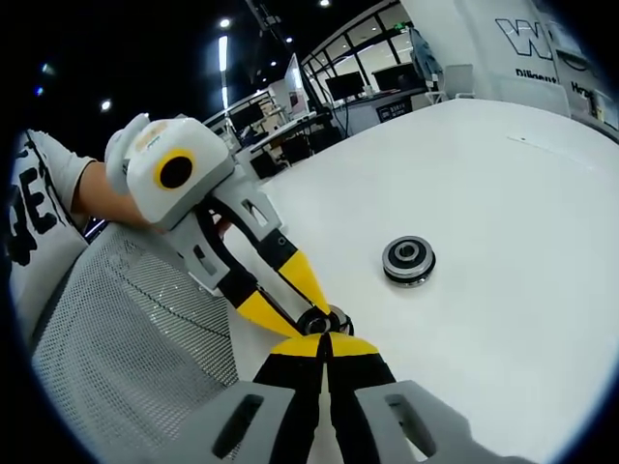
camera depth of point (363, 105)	177.9 centimetres
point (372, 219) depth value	23.0 centimetres
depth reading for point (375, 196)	26.6 centimetres
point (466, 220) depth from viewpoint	16.5 centimetres
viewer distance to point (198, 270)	12.6 centimetres
